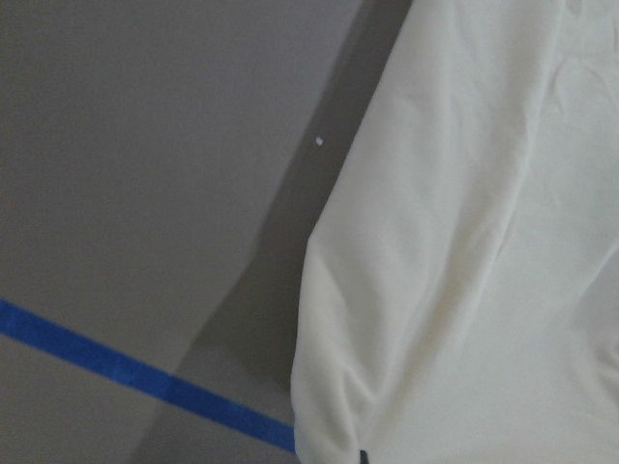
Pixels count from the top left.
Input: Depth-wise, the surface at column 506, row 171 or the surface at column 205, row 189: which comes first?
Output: the surface at column 205, row 189
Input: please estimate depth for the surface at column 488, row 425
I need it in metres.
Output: 0.227 meters
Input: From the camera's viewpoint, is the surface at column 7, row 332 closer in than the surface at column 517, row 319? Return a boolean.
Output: true
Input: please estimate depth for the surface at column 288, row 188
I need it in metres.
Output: 0.173 meters
